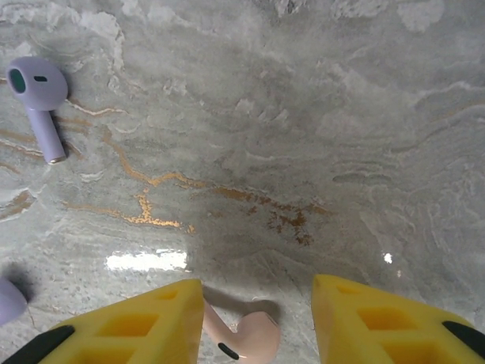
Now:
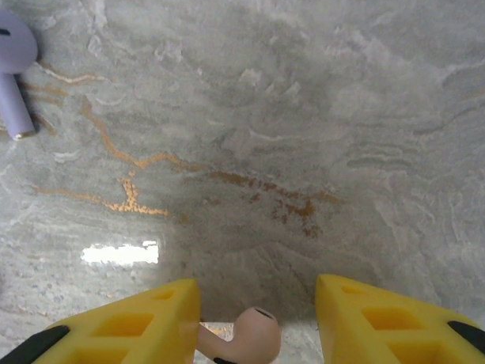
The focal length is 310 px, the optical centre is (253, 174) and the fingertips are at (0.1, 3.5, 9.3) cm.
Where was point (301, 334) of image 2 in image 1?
[298, 333]
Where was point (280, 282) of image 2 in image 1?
[277, 285]
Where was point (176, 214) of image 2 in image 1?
[185, 225]
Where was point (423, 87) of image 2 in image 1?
[398, 110]
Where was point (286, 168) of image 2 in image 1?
[278, 184]
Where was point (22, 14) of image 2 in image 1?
[55, 61]
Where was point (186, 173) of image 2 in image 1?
[192, 190]
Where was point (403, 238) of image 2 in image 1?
[388, 245]
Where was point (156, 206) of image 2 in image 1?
[167, 219]
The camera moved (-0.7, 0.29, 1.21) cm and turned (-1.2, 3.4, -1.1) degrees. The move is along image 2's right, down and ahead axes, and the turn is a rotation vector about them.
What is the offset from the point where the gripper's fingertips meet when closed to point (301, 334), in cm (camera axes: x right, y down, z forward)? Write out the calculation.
Same point in image 1: (298, 333)
Lens distortion: small
Without the rotation = (298, 333) rotated by (1.2, -3.4, 1.1) degrees = (276, 325)
Shift in x = 276 − 301 = -25 px
Pixels from centre = 276 − 253 = 23 px
Depth = (focal length × move right − pixels from centre × move ahead) ÷ shift = (310 × (-0.7) − 23 × 1.21) ÷ (-25) = (-217 − 27.83) ÷ (-25) = -244.83 ÷ (-25) = 9.8 cm
Right of the camera = (x − centre x) × depth ÷ focal length = (301 − 253) × 9.8 ÷ 310 = 1.5 cm
Down from the camera = (y − centre y) × depth ÷ focal length = (334 − 174) × 9.8 ÷ 310 = 5.1 cm
From the fingertips = (right, down, depth) − fingertips = (1.5, 5.1, 9.8) − (0.1, 3.5, 9.3) = (1.4, 1.6, 0.5) cm
Between the fingers? maybe
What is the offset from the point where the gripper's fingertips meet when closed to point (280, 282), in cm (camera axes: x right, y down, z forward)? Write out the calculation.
Same point in image 1: (277, 285)
Lens distortion: small
Without the rotation = (277, 285) rotated by (1.2, -3.4, 1.1) degrees = (256, 278)
Shift in x = 256 − 280 = -24 px
Pixels from centre = 256 − 253 = 3 px
Depth = (focal length × move right − pixels from centre × move ahead) ÷ shift = (310 × (-0.7) − 3 × 1.21) ÷ (-24) = (-217 − 3.63) ÷ (-24) = -220.63 ÷ (-24) = 9.2 cm
Right of the camera = (x − centre x) × depth ÷ focal length = (280 − 253) × 9.2 ÷ 310 = 0.8 cm
Down from the camera = (y − centre y) × depth ÷ focal length = (282 − 174) × 9.2 ÷ 310 = 3.2 cm
From the fingertips = (right, down, depth) − fingertips = (0.8, 3.2, 9.2) − (0.1, 3.5, 9.3) = (0.7, -0.3, -0.1) cm
Between the fingers? yes
